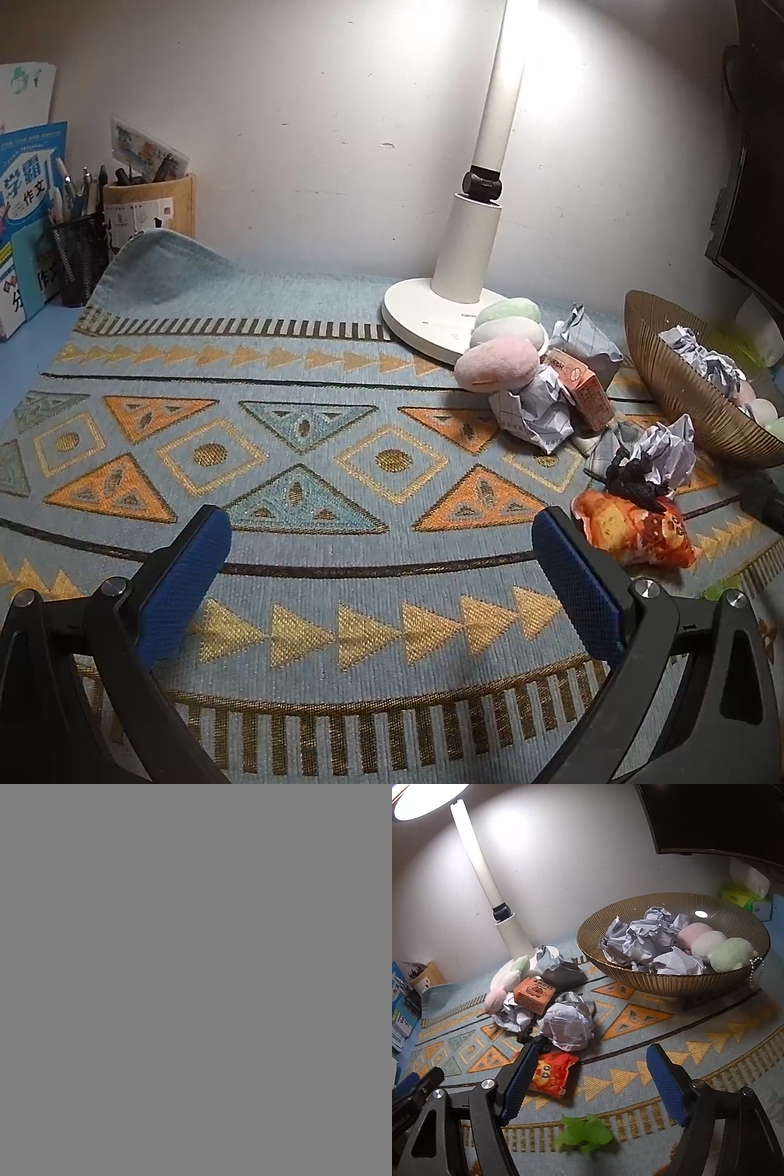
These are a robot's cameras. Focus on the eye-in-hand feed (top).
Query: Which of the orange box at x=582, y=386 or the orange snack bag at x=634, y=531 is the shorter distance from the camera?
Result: the orange snack bag
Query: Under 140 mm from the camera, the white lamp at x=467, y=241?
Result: no
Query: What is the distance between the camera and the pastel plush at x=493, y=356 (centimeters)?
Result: 21.7 cm
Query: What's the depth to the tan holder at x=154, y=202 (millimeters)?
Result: 240 mm
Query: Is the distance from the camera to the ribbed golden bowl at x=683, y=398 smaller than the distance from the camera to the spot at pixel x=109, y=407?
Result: no
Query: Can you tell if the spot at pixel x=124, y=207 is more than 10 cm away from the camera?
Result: yes
